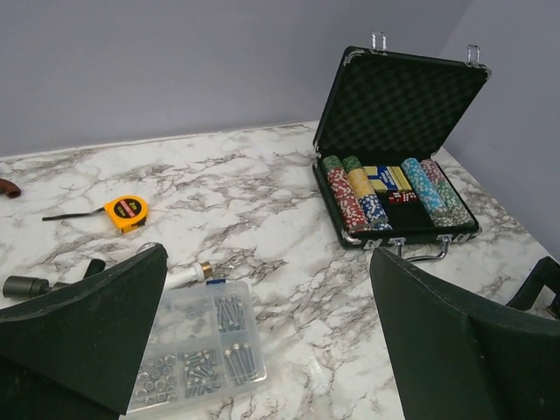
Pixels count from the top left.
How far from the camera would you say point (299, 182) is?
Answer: 680 millimeters
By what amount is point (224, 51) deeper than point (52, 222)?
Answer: 89 millimeters
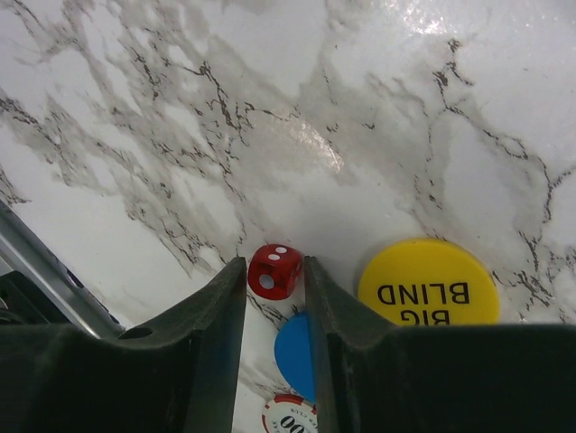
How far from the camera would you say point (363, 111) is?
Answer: 125 millimeters
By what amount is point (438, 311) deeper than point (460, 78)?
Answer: 20 millimeters
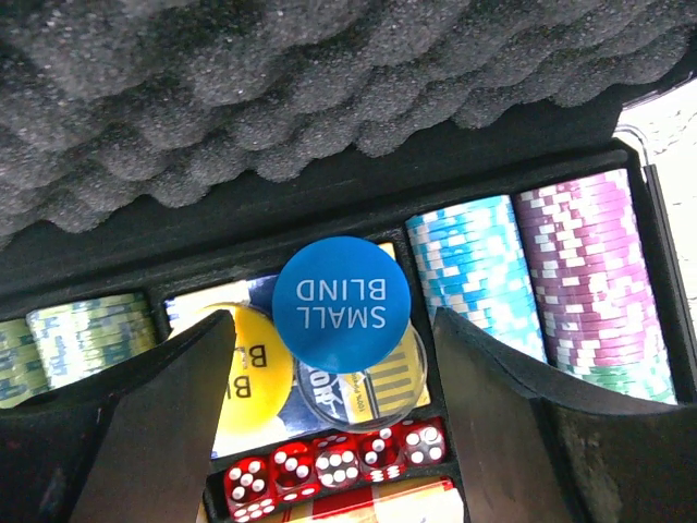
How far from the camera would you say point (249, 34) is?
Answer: 73 millimeters
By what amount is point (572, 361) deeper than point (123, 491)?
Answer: 80 millimeters
